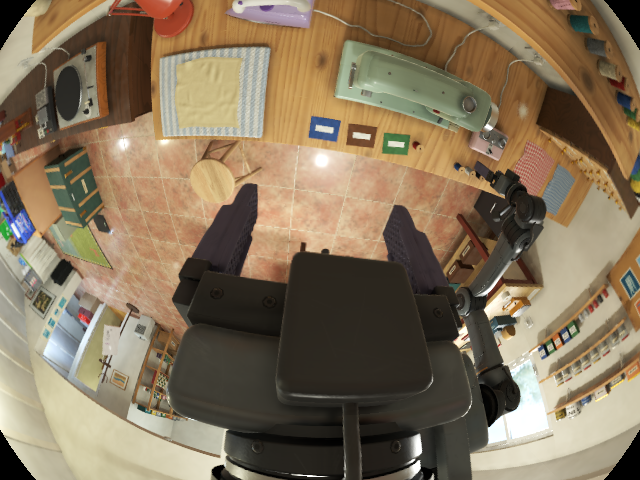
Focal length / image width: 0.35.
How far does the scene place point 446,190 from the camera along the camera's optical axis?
1644mm

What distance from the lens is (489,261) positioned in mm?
509

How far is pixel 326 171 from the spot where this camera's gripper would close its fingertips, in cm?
151.4

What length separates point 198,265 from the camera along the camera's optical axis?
8.3 cm

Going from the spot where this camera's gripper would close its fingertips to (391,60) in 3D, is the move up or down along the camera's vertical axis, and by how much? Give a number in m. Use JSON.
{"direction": "up", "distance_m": 0.343}

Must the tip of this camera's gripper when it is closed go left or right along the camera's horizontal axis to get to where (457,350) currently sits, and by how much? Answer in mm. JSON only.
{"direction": "right", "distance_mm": 44}

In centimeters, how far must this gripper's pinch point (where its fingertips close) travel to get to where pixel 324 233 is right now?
182.3

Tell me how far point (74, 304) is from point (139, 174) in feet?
20.643

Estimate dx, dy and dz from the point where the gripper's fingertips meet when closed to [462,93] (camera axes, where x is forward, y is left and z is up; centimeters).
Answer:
(20.1, -31.9, 31.0)

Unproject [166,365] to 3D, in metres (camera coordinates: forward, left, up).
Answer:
(3.775, 3.566, -2.915)

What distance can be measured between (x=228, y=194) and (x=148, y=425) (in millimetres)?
5292

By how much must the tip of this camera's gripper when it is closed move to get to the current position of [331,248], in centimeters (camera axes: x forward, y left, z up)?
(193.8, -10.4, -10.1)

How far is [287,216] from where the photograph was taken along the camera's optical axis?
1.864 meters

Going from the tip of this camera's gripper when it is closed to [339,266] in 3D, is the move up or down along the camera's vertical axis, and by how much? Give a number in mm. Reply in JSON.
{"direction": "down", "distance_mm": 28}

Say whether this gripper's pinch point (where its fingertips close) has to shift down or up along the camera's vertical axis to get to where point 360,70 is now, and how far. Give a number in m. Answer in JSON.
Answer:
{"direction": "up", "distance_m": 0.333}

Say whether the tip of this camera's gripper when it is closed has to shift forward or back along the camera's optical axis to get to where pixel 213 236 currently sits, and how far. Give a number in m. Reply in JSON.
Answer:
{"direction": "back", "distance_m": 0.058}

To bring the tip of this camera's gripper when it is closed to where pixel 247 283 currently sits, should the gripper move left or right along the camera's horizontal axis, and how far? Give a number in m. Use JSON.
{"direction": "left", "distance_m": 0.028}

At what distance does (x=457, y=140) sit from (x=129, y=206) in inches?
109.21

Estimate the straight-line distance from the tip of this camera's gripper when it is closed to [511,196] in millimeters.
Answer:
569

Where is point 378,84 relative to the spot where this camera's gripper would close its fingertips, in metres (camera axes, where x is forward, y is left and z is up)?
(0.219, -0.118, 0.300)
